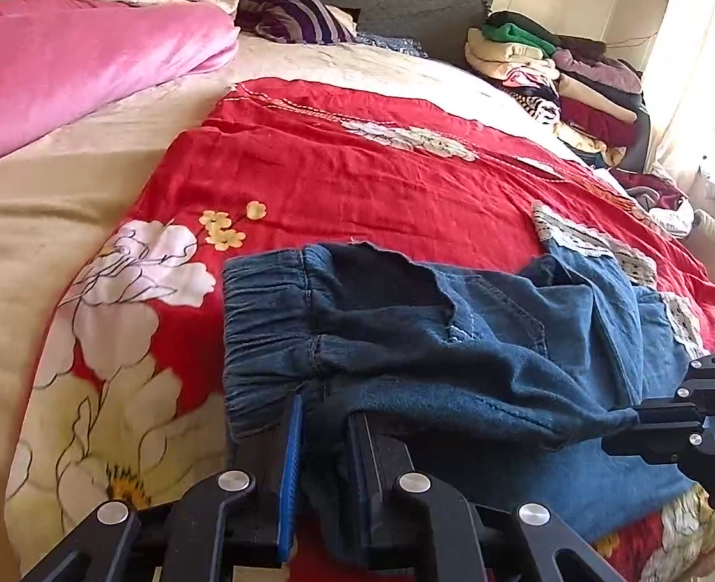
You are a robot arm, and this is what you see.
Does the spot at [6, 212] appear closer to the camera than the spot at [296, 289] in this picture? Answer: Nope
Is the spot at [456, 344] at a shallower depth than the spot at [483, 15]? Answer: Yep
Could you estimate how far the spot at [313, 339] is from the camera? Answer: 141 millimeters
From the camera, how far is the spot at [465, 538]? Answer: 61 millimeters
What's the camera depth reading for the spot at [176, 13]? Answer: 566 millimeters
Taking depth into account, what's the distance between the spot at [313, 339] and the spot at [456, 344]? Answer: 53 millimeters
